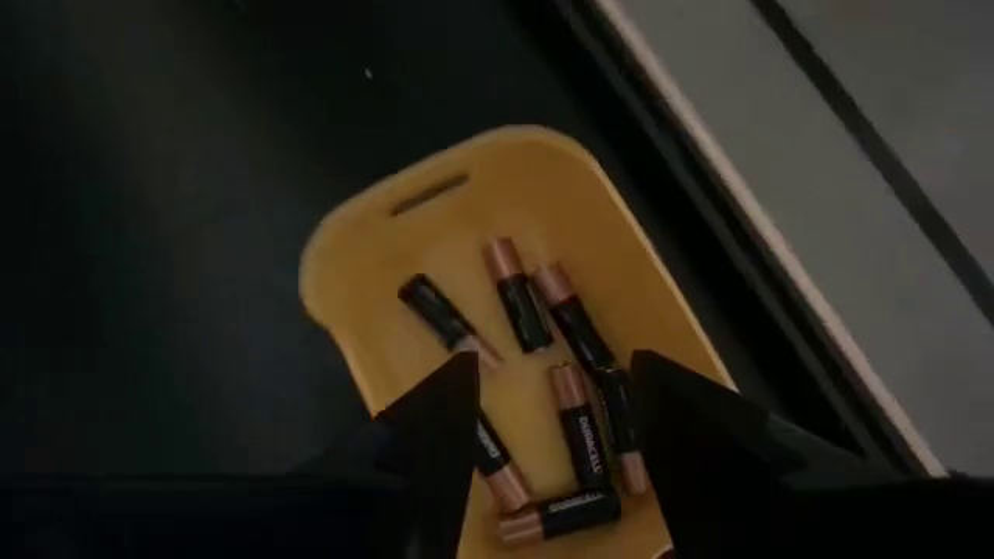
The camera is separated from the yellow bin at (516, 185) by 19.1 cm.
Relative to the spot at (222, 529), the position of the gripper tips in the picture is higher.
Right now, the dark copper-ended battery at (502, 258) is 10.5 cm from the gripper tips.
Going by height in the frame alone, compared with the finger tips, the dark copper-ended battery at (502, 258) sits higher.
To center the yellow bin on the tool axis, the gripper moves 0.5 cm to the left and 2.3 cm up.
